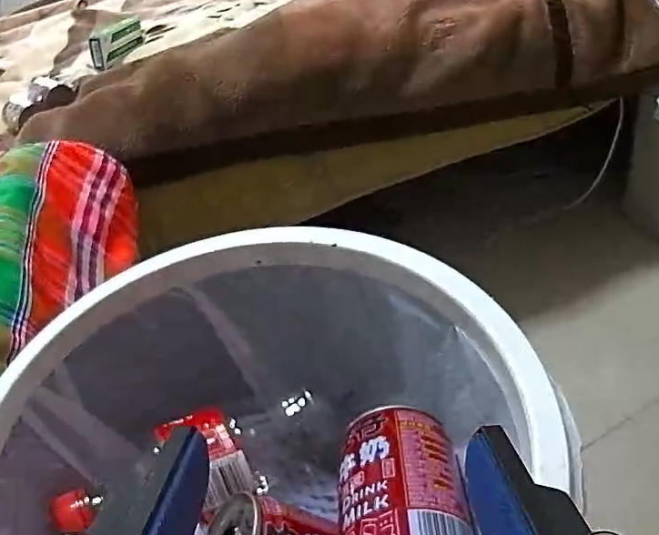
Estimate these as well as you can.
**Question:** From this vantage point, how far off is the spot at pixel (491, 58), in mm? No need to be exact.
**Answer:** 699 mm.

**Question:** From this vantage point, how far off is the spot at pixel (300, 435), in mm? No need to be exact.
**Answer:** 262 mm.

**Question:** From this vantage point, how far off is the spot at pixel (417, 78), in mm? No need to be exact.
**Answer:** 687 mm.

